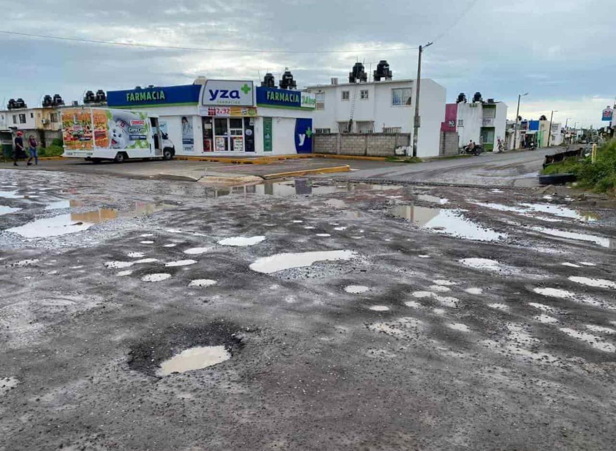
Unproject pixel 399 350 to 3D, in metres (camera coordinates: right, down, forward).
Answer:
(0.78, 1.06, 3.97)

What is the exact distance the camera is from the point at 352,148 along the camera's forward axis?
123 feet

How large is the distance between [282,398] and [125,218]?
26.8 feet

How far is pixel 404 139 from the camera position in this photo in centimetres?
3616

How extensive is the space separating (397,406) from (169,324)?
2.36 m

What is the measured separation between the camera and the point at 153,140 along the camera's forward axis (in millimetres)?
28875

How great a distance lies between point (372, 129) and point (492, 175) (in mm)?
20261

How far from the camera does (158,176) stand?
2012 centimetres

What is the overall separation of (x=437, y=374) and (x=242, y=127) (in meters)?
31.7

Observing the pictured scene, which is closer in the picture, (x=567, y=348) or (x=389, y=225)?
(x=567, y=348)

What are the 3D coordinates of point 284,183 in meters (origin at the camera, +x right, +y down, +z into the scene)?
(-0.94, -1.66, 18.59)

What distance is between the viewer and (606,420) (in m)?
3.01

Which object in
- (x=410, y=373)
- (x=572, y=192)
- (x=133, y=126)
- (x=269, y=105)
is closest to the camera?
(x=410, y=373)

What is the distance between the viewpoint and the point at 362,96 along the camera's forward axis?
4134 cm

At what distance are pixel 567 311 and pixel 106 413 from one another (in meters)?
4.47

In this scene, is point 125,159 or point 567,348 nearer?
point 567,348

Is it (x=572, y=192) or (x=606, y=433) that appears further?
(x=572, y=192)

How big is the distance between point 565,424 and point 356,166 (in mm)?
26030

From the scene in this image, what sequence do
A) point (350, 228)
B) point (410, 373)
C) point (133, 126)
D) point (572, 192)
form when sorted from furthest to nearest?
point (133, 126) > point (572, 192) > point (350, 228) > point (410, 373)

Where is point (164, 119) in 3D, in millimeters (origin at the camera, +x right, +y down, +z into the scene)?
(-10709, -7853, 34625)

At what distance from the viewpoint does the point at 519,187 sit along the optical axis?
1694 cm

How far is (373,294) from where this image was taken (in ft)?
17.7

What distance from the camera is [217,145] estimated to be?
33.6 meters
